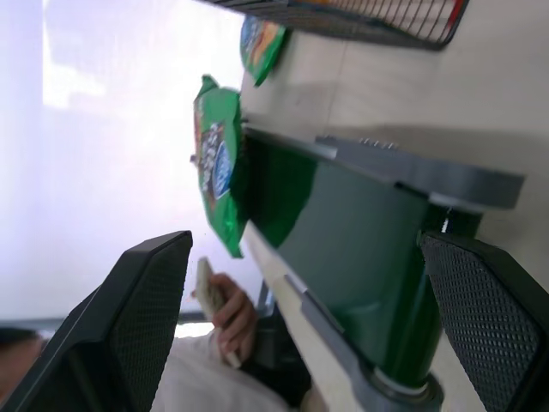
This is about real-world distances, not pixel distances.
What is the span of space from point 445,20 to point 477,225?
0.159 metres

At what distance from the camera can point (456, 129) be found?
19.8 cm

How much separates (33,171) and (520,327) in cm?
98.5

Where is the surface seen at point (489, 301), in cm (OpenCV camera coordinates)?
(4.5, 2.0, 7.0)

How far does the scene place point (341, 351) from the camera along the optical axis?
0.159m

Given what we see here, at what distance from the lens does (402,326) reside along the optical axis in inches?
5.04

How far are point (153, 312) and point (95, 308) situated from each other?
1.4 centimetres

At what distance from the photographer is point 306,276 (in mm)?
209

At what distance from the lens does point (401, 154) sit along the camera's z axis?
12.9 cm

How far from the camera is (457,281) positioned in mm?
82

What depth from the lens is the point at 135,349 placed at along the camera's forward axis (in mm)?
65

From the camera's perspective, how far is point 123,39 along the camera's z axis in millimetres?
775

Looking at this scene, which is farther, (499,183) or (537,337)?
(499,183)

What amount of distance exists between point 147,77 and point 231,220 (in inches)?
26.65

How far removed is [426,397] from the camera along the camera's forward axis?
13.4cm

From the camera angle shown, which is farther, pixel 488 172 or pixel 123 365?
pixel 488 172

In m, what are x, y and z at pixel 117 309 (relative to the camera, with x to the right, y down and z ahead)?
(-0.028, 0.018, 0.061)

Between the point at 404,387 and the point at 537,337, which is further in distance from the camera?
the point at 404,387

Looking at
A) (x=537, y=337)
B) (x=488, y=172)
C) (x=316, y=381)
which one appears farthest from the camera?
(x=316, y=381)

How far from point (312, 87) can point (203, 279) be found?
29.7 centimetres

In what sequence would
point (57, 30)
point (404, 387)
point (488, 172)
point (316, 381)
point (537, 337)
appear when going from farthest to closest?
point (57, 30), point (316, 381), point (404, 387), point (488, 172), point (537, 337)

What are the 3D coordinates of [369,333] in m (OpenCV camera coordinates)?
(0.041, 0.054, 0.145)

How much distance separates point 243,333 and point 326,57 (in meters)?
0.436
